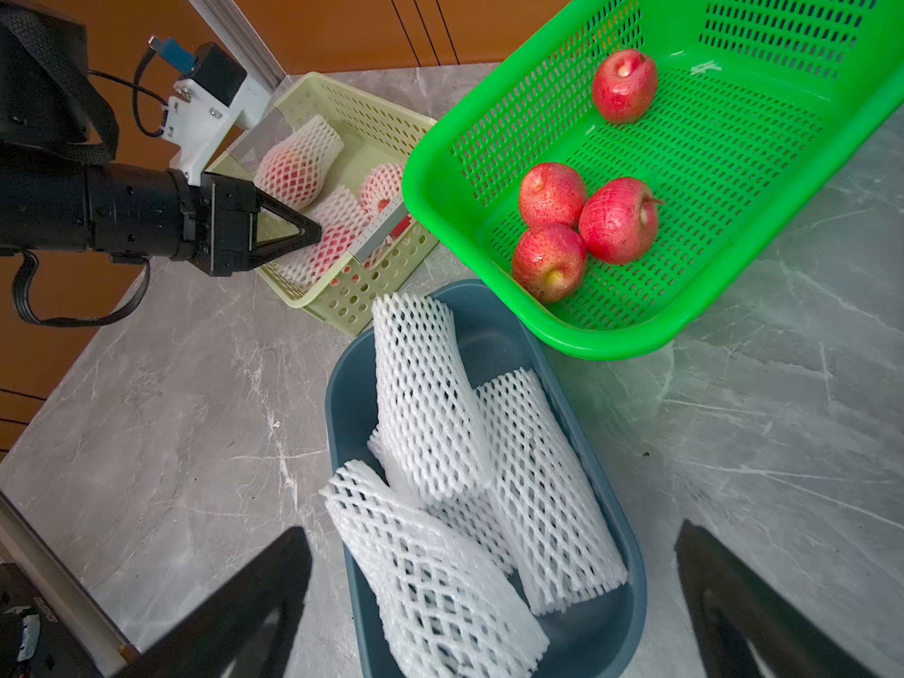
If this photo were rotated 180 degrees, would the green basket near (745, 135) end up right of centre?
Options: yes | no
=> no
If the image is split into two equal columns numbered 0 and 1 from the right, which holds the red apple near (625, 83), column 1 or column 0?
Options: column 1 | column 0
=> column 0
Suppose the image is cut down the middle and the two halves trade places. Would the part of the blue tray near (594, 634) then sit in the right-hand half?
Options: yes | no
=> no
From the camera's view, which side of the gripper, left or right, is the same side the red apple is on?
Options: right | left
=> right
